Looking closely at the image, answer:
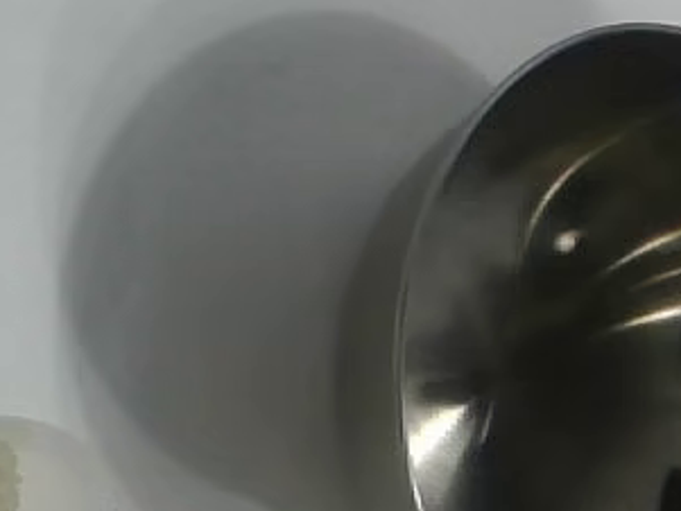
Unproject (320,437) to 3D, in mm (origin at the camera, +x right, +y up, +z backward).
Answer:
(-7, -64, -411)

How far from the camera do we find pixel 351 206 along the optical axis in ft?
1.41

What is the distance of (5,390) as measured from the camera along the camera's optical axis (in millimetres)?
351

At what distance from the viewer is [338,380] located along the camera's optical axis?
41.0 centimetres

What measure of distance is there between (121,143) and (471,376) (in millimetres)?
149

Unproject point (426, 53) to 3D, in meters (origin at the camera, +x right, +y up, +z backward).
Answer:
(0.034, 0.079, -0.457)

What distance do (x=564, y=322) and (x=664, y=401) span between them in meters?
0.04

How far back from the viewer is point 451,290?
0.41 meters

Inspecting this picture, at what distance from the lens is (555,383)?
43.1cm

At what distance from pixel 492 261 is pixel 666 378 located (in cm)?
7.7

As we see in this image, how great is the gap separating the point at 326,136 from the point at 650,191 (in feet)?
0.38

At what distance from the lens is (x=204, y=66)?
0.40 meters

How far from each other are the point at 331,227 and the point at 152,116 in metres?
0.08

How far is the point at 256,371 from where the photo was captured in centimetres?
39.9

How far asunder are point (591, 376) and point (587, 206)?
6.3 cm

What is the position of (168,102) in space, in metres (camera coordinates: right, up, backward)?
(-0.058, 0.051, -0.395)

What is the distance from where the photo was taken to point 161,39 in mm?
397

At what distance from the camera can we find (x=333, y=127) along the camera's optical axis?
1.411 feet
